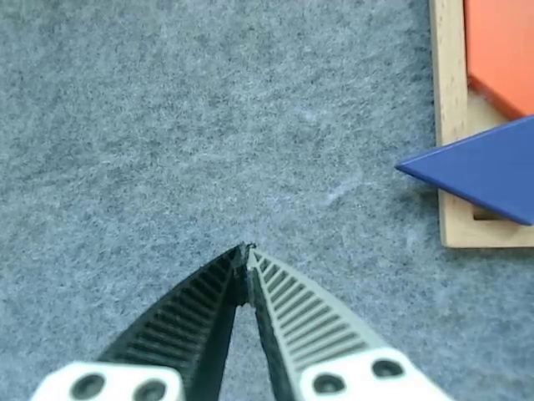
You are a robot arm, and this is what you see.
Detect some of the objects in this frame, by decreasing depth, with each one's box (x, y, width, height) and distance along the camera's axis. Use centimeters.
- wooden tray: [430, 0, 104, 247]; 13.6 cm
- orange block: [464, 0, 70, 119]; 13.3 cm
- blue triangular block: [395, 116, 139, 109]; 12.5 cm

